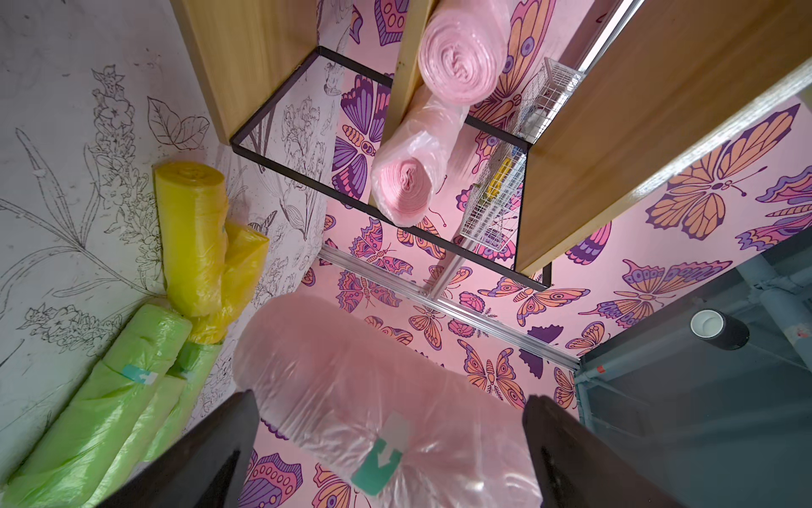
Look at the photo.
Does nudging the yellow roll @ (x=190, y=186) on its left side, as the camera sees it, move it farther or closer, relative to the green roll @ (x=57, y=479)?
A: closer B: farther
B: farther

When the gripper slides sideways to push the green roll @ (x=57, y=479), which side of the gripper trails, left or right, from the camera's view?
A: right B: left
A: right

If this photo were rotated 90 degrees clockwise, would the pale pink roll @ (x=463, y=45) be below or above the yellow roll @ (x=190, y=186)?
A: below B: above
A: below

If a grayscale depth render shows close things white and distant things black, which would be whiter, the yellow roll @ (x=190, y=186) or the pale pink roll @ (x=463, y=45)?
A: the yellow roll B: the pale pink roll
B: the pale pink roll

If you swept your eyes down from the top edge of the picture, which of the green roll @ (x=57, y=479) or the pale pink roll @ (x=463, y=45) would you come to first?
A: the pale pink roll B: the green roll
A: the pale pink roll

